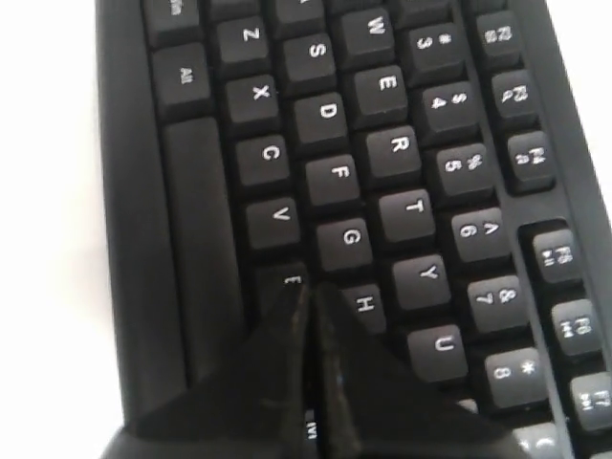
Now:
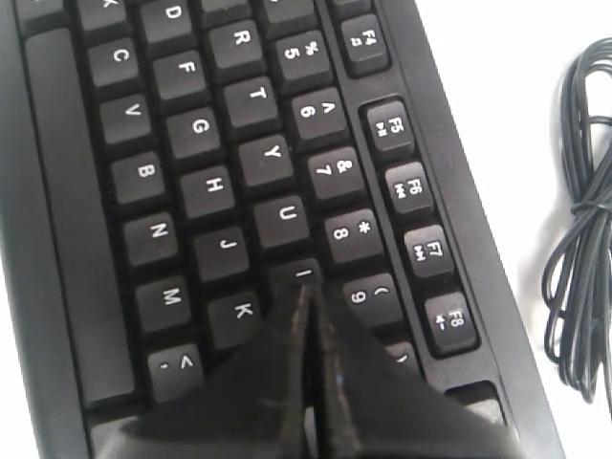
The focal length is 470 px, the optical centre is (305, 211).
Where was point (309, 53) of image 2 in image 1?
[471, 167]
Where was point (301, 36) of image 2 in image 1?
[463, 147]
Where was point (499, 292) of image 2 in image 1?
out of view
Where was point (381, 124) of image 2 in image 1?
[547, 253]
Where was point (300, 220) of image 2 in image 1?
[457, 350]
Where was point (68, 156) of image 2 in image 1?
[206, 253]
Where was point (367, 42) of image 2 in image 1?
[534, 161]
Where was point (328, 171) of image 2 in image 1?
[489, 298]
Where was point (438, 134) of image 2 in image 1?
[605, 267]
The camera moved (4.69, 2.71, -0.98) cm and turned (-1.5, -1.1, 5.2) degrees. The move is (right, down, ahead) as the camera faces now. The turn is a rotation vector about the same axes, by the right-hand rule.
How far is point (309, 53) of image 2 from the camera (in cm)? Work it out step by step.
Same point in image 1: (471, 167)
Lens distortion: small
With the camera's turn undone = (471, 167) rotated by (1.5, 1.1, -5.2) degrees = (476, 139)
Disparity in x = 476 − 309 = 167 px
Pixels from centre = 476 − 305 = 171 px
Depth = (focal length × move right − pixels from centre × move ahead) ÷ disparity = (470 × 4.69 − 171 × (-0.98)) ÷ 167 = (2204.3 − (-167.58)) ÷ 167 = 2371.88 ÷ 167 = 14.2 cm
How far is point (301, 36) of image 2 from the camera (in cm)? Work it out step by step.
Same point in image 1: (463, 147)
Lens distortion: small
With the camera's turn undone = (463, 147) rotated by (1.5, 1.1, -5.2) degrees = (467, 119)
Disparity in x = 467 − 301 = 166 px
Pixels from centre = 467 − 305 = 162 px
Depth = (focal length × move right − pixels from centre × move ahead) ÷ disparity = (470 × 4.69 − 162 × (-0.98)) ÷ 166 = (2204.3 − (-158.76)) ÷ 166 = 2363.06 ÷ 166 = 14.2 cm
